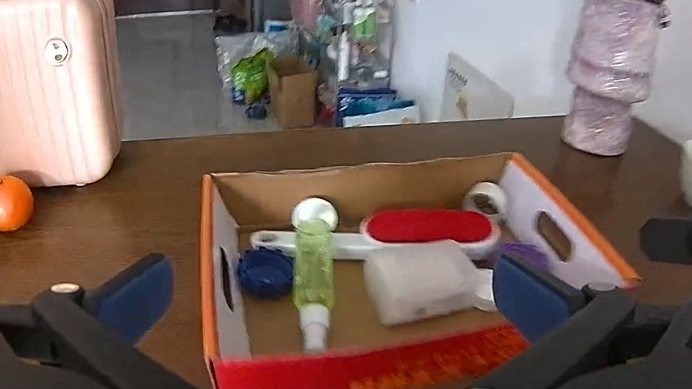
Which thirds line could the white roll reach without crossing the centre of the frame: right or left? Answer: right
After turning the image 90 degrees counterclockwise, is the green spray bottle at pixel [314, 268] below or above the white roll? Answer: below
